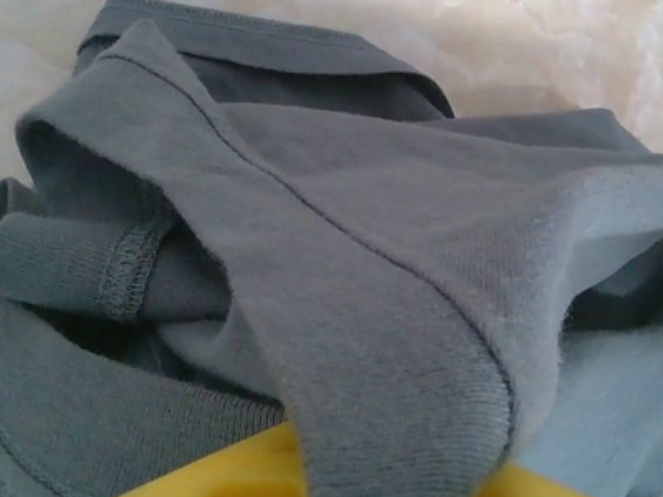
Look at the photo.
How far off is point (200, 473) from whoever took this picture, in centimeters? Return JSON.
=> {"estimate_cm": 7.5}
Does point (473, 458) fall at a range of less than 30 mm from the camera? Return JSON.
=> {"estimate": false}
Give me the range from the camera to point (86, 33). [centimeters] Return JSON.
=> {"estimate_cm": 23.9}
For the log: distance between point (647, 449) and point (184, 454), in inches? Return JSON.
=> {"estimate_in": 8.2}
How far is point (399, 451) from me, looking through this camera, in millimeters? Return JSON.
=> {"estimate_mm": 68}
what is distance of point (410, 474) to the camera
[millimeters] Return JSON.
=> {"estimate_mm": 66}
